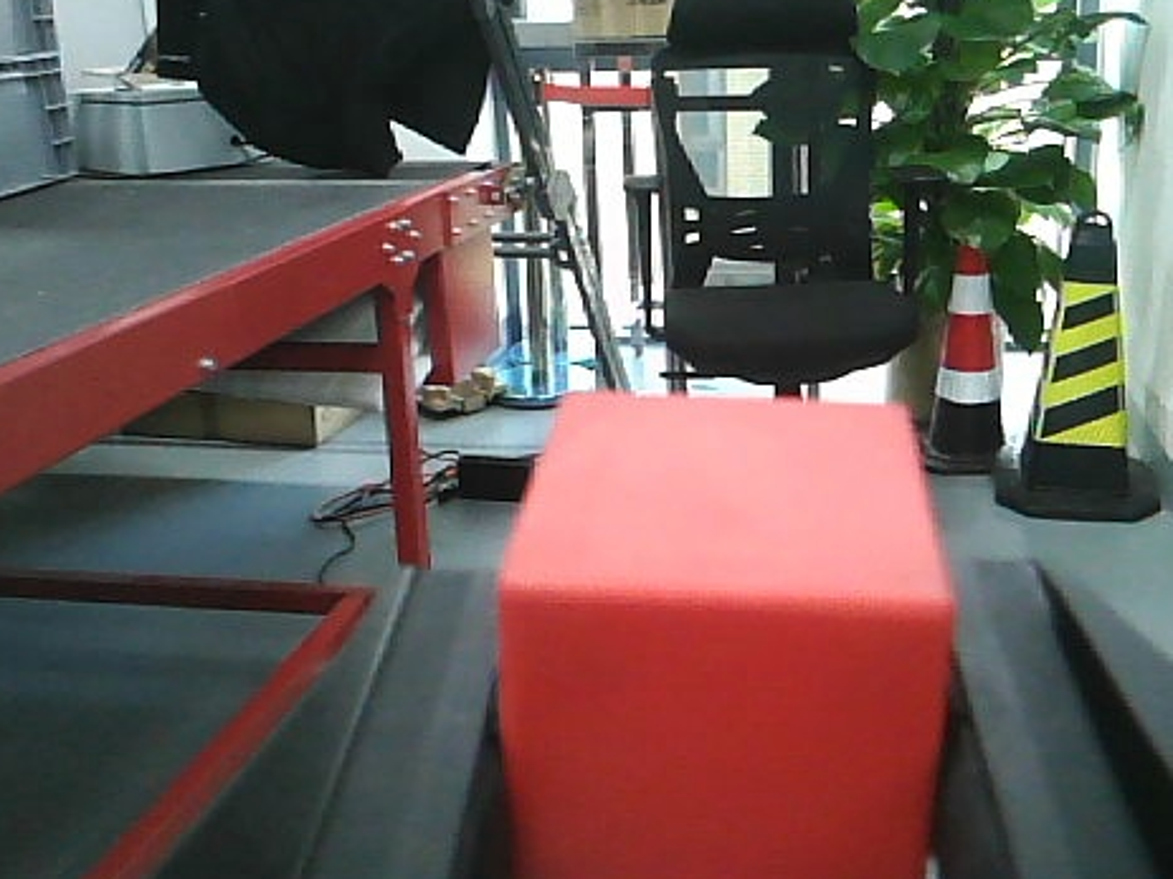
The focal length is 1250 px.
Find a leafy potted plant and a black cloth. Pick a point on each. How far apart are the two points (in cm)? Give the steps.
Leafy potted plant: at (984, 21), depth ≈ 276.4 cm
Black cloth: at (315, 31), depth ≈ 220.2 cm
Gap in the image plane ≈ 130.3 cm
Depth gap = 276.4 − 220.2 = 56.2 cm
Total distance = √(gap in the image plane² + depth gap²) = √(130.3² + 56.2²) = 141.9 cm
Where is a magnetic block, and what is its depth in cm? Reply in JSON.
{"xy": [728, 680], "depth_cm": 8.7}
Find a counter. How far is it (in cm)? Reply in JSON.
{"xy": [150, 348], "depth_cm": 131.5}
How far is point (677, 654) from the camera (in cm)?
8.6
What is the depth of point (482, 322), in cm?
237.4
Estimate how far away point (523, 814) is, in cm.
9.1
